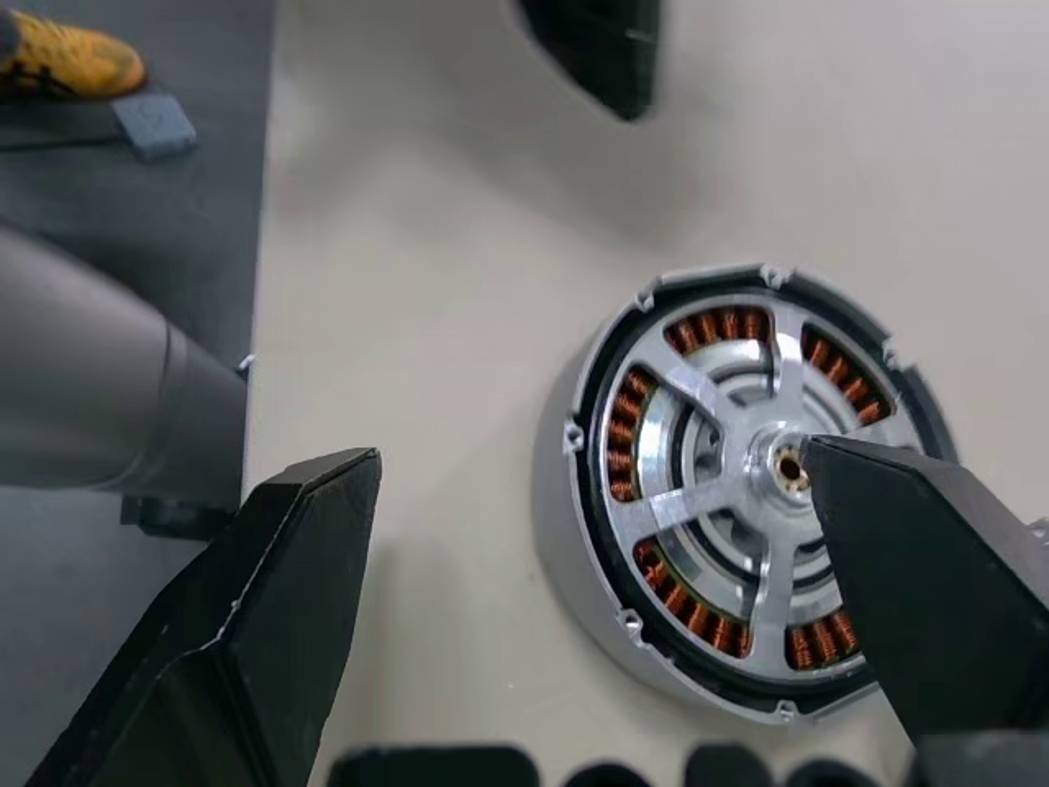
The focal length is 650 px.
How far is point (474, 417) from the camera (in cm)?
14.9
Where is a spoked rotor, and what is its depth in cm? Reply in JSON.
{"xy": [758, 474], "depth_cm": 12.8}
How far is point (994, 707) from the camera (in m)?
0.063
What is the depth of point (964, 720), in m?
0.066
